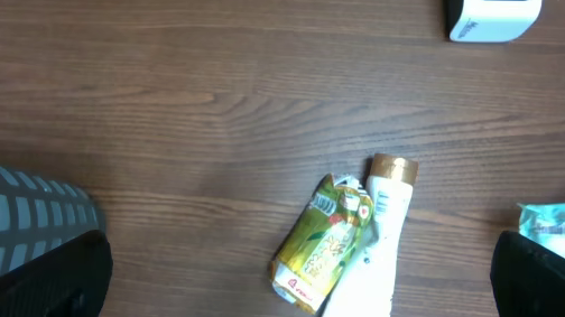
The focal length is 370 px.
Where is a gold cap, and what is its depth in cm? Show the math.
Position in the image: (391, 167)
Opposite edges: (373, 163), (416, 173)
Apparent size = √((416 − 373)² + (173 − 163)²) = 44 px
Real size ≈ 4.7 cm
Distance from the camera = focal length × real size ÷ apparent size = 370 × 4.7 ÷ 44 = 39.5 cm
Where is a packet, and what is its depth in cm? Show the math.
Position in the image: (320, 245)
Opposite edges: (287, 300), (358, 182)
Apparent size = √((358 − 287)² + (300 − 182)²) = 138 px
Real size ≈ 13.7 cm
Distance from the camera = focal length × real size ÷ apparent size = 370 × 13.7 ÷ 138 = 36.7 cm
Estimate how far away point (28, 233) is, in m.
0.263
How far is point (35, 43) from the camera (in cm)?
45.2
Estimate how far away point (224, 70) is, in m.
0.448
